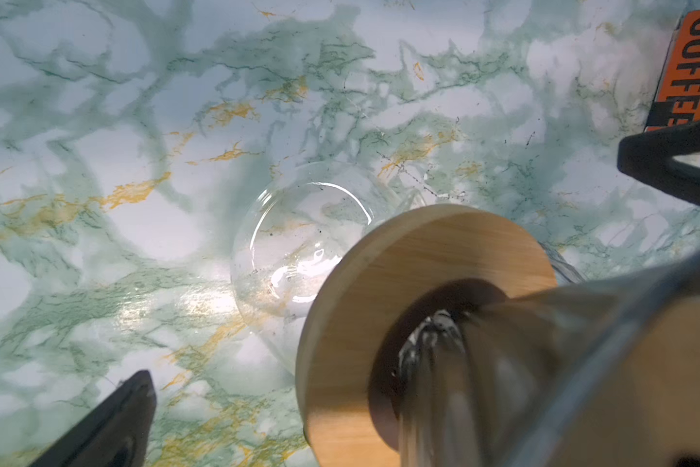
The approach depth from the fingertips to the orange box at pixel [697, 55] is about 236 mm.
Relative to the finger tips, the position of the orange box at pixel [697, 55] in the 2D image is higher.
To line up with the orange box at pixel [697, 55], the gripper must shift right.
